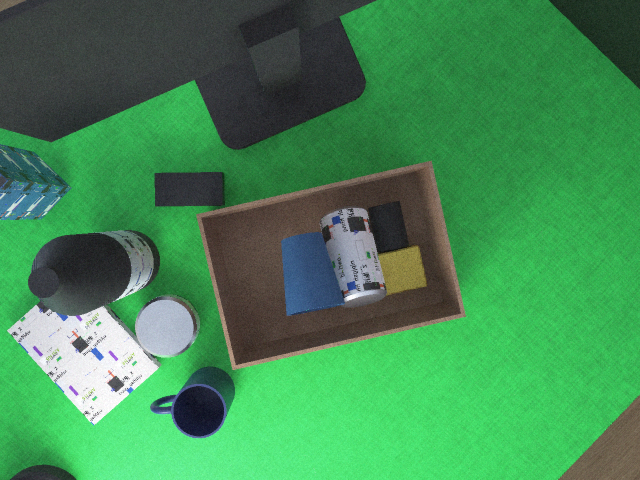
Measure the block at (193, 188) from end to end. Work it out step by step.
Physical size ≈ 9.5 cm
Opposite edges: (155, 189), (224, 188)
Size in the image = √((224 - 155)² + (189 - 188)²) = 69 px
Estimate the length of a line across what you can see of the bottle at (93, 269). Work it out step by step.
Physical size ≈ 8.5 cm
Opposite edges: (90, 233), (97, 308)
Size in the image = √((97 - 90)² + (308 - 233)²) = 75 px
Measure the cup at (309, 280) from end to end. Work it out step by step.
Physical size ≈ 9.6 cm
Opposite edges: (300, 234), (316, 310)
Size in the image = √((316 - 300)² + (310 - 234)²) = 78 px
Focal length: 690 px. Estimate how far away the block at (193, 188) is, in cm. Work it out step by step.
Depth = focal length × physical size / size in the image = 690 × 9.5 / 69 = 95.0 cm
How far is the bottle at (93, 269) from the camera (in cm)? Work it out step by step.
Depth = focal length × physical size / size in the image = 690 × 8.5 / 75 = 78.2 cm
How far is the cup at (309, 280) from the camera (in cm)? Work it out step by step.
Depth = focal length × physical size / size in the image = 690 × 9.6 / 78 = 84.9 cm
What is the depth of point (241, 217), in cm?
96.9
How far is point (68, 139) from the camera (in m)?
0.965
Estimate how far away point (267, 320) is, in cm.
97.5
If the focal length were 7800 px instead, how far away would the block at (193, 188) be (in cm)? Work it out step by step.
Depth = focal length × physical size / size in the image = 7800 × 9.5 / 69 = 1073.9 cm
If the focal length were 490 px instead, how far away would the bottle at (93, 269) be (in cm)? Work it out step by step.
Depth = focal length × physical size / size in the image = 490 × 8.5 / 75 = 55.5 cm
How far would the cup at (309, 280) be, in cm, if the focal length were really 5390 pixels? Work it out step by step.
Depth = focal length × physical size / size in the image = 5390 × 9.6 / 78 = 663.4 cm
